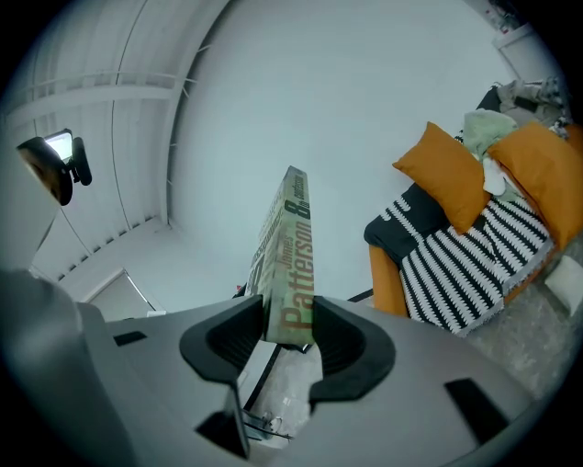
Judging by eye, the point at (237, 131) is 16 in from the camera.
The camera is separated from the point at (190, 210) by 27 in.
Between the point at (229, 342) and the point at (257, 199), the nearer to the camera turns out to be the point at (229, 342).
Of the point at (336, 342) and the point at (185, 230), the more distant from the viewpoint is the point at (185, 230).
Looking through the camera, the point at (357, 318) is about 3 in away.
The direct distance between the point at (190, 210) and the point at (336, 342) works out to 35 in.
The Euclidean distance from the point at (237, 131) to the point at (185, 230) measures 28 in.
